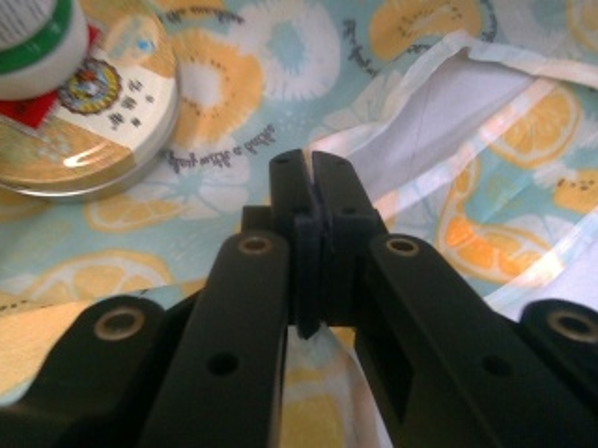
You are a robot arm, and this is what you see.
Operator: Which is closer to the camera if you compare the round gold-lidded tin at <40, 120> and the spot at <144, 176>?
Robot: The round gold-lidded tin at <40, 120>, by the look of it.
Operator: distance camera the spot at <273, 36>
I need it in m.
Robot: Roughly 0.155 m.
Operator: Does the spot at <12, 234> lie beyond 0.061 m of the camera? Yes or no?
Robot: yes
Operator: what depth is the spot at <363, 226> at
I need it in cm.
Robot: It's 8.7 cm away.
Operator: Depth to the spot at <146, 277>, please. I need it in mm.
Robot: I'd say 120 mm.
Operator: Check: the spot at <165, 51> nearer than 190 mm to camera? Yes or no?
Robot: yes
